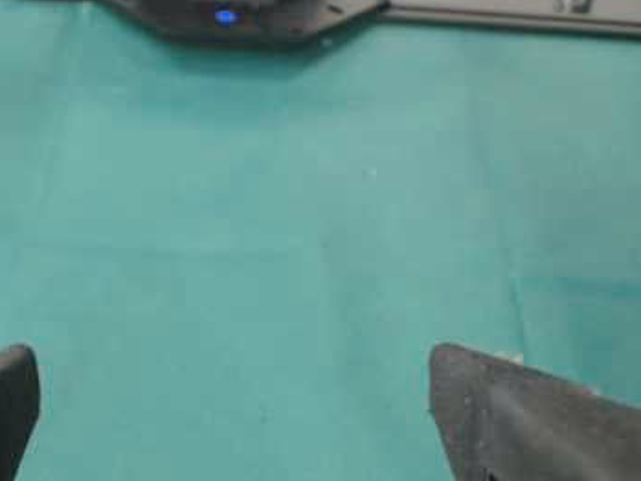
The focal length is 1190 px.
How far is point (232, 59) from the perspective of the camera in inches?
27.65

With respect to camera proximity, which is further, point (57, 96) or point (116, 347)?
point (57, 96)

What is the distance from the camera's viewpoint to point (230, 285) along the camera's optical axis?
55.3 centimetres

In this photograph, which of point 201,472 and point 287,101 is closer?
point 201,472

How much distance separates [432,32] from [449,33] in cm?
1.0

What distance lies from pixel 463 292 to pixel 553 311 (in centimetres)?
4.3

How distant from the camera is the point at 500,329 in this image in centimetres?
55.6

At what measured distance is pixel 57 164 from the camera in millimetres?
604

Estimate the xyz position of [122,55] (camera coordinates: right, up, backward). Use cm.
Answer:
(-11.4, 10.6, -69.1)

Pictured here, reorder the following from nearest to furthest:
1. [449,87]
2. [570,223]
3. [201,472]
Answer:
1. [201,472]
2. [570,223]
3. [449,87]

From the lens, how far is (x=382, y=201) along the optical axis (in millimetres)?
618

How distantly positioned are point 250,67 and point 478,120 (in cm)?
13.4

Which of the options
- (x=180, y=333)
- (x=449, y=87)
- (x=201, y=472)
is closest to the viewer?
(x=201, y=472)

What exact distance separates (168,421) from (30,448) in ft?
0.188

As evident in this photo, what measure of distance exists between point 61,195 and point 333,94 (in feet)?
0.586

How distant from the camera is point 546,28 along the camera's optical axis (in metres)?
0.759

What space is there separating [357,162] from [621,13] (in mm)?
250

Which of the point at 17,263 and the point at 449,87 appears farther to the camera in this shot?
the point at 449,87

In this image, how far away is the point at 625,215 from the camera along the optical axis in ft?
2.085

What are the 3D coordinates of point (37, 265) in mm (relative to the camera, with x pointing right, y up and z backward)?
(-130, -11, -543)

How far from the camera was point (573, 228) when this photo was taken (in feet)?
2.039

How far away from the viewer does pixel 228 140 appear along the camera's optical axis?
2.103 feet

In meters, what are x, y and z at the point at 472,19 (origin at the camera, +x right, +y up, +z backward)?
(0.093, 0.136, -0.752)
